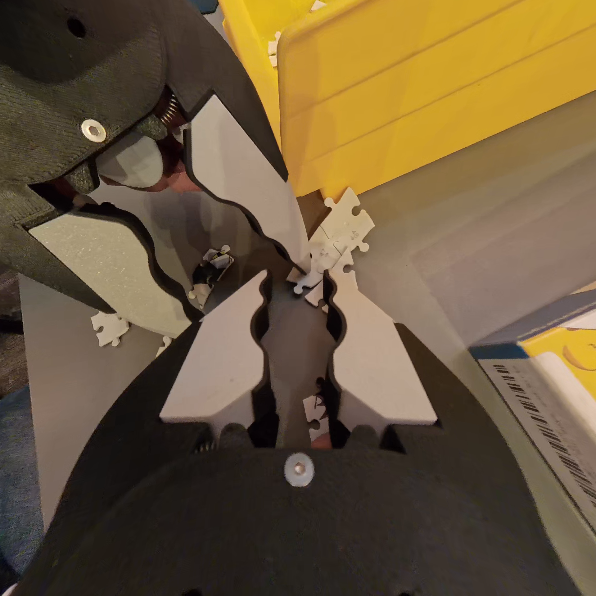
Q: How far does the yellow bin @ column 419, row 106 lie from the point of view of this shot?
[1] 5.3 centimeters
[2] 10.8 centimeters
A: [2]
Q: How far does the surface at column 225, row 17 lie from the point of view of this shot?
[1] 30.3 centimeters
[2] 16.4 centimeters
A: [2]
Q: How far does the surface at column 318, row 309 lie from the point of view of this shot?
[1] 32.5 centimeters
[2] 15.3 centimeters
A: [2]
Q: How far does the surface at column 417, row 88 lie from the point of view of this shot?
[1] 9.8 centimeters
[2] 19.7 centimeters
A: [1]
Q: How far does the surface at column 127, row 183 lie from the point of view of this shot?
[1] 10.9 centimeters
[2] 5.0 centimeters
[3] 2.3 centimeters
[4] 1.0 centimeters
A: [1]
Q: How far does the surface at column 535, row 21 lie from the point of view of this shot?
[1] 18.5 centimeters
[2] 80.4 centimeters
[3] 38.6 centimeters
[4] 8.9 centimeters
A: [4]
